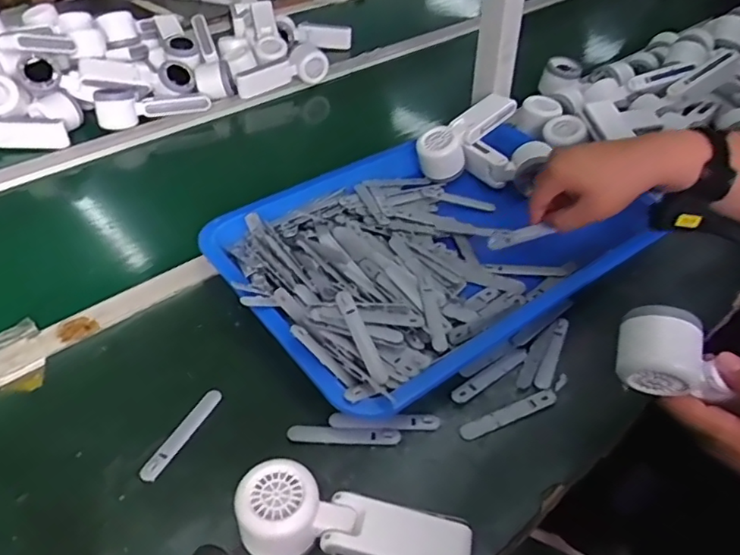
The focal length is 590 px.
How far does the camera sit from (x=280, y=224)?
0.68 m

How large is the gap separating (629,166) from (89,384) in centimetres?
57.9

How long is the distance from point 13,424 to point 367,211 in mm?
423

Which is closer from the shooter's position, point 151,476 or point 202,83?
point 151,476

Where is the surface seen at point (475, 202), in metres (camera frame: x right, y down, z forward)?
(0.138, -0.099, 0.772)

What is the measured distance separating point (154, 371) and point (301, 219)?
230 millimetres

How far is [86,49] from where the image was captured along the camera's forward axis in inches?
37.37

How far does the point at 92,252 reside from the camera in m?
1.06

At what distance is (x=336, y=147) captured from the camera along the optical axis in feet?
3.80

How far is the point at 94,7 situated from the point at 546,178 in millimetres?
1468

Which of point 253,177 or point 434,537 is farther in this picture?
point 253,177

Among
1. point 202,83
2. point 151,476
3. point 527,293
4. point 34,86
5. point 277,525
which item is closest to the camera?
point 277,525

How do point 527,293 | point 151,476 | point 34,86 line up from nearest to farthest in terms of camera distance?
point 151,476 < point 527,293 < point 34,86

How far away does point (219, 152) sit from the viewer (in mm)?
1030

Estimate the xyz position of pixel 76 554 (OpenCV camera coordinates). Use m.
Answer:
(-0.213, 0.202, 0.427)

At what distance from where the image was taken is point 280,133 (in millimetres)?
1093

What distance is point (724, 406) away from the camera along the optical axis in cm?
47.6

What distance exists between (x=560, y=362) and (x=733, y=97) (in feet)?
2.29

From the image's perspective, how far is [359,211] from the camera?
0.71 metres

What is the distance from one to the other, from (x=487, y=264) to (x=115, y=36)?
81.4 centimetres

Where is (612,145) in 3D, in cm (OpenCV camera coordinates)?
(24.7, -13.5, 59.7)

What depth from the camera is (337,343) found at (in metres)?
0.53
